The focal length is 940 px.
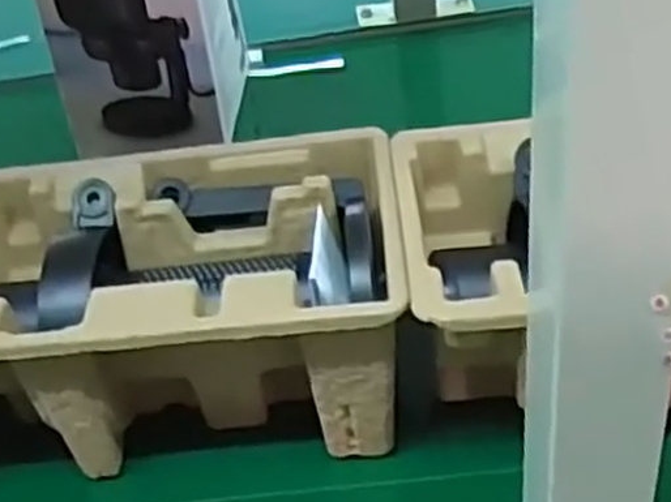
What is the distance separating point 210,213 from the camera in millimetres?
492

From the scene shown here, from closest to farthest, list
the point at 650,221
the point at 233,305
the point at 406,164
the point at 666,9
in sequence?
the point at 666,9
the point at 650,221
the point at 233,305
the point at 406,164

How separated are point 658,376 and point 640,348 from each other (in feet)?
0.04

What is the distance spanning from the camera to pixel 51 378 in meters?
0.41

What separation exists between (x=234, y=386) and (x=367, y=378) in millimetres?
82

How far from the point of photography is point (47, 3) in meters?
0.62

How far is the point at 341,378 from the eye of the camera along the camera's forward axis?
42.0 centimetres

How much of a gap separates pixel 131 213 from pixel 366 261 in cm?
12.6

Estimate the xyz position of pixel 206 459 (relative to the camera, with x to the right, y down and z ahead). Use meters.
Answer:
(-0.066, 0.107, 0.479)

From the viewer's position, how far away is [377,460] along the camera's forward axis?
48.0cm

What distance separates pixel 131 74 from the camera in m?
0.66

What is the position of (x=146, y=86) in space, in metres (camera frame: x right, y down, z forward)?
(-0.135, -0.118, 0.666)

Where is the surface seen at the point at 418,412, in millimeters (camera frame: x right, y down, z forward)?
(42, 82, 481)

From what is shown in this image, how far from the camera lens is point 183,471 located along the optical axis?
1.578 ft

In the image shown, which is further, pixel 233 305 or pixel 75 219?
pixel 75 219

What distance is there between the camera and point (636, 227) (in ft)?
0.88

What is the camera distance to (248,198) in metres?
0.50

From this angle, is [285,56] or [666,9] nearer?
[666,9]

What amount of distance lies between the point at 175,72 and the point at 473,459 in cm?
33.5

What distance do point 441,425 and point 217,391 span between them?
0.381ft

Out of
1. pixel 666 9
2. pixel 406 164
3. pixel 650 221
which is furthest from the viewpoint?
pixel 406 164

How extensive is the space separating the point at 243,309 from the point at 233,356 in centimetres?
6.2

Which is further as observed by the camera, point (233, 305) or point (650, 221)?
point (233, 305)
